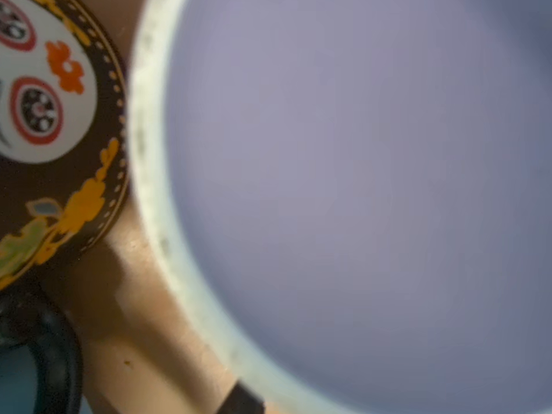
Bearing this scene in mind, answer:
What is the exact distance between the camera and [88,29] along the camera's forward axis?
122mm

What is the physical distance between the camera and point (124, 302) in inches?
6.14

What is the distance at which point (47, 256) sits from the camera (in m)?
0.12

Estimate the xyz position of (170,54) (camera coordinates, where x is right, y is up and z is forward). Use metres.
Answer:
(-0.012, 0.016, 0.045)

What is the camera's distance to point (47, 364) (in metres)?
0.14

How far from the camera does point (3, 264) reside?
10.0cm

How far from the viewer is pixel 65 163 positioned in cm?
10.4

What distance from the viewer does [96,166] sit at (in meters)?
0.12

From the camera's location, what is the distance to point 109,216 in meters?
0.14

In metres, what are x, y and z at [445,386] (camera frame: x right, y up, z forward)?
(0.021, -0.020, 0.046)

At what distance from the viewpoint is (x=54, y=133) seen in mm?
100

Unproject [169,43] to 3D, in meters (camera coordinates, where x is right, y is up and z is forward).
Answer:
(-0.012, 0.017, 0.045)
